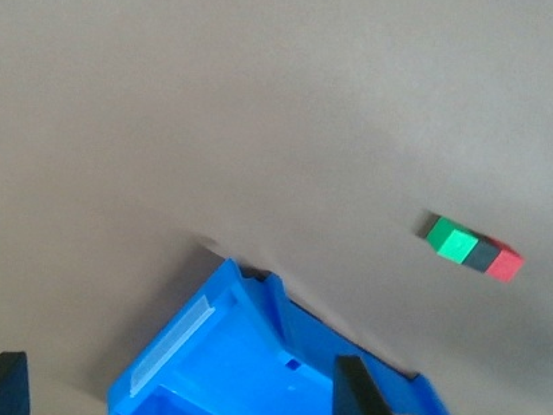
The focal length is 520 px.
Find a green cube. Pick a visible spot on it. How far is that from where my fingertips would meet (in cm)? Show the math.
Where the fingertips would meet: at (181, 387), depth ≈ 16.4 cm
Green cube: at (453, 240), depth ≈ 53.6 cm
Forward = object depth − fingertip depth = 53.6 − 16.4 = 37.2 cm
Right of the fingertips ≈ 25.8 cm
Down from the fingertips ≈ -1.2 cm
Total distance = √(forward² + right² + down²) = √(37.2² + 25.8² + (-1.2)²) = 45.3 cm
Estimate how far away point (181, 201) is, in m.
0.561
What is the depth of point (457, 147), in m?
0.534
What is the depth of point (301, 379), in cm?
64.0
